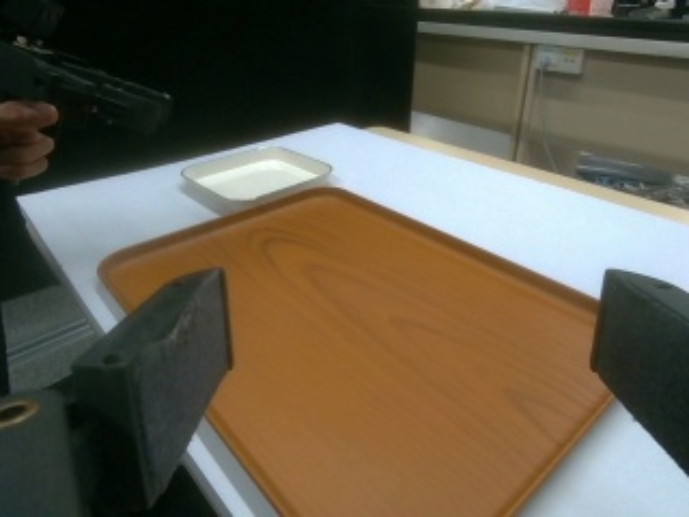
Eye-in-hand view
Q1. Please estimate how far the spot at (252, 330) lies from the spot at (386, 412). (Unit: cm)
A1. 14.1 cm

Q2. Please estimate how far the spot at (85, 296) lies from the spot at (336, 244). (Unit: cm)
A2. 24.5 cm

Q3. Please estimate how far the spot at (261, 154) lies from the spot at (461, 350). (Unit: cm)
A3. 47.3 cm

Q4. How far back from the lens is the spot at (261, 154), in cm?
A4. About 71.2 cm from the camera.

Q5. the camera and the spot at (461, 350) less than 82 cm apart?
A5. Yes.

